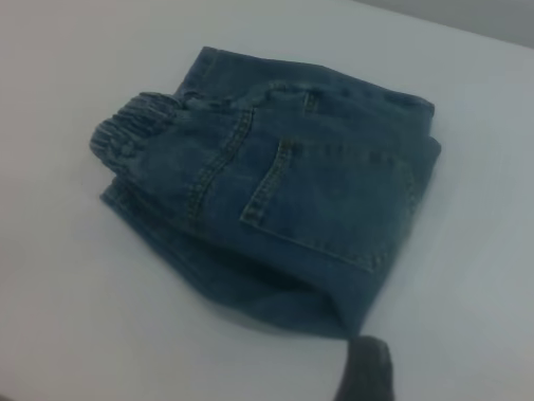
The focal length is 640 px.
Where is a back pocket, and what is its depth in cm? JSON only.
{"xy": [342, 201], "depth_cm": 52.6}
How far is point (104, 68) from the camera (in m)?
0.689
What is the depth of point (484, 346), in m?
0.493
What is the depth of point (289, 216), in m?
0.501
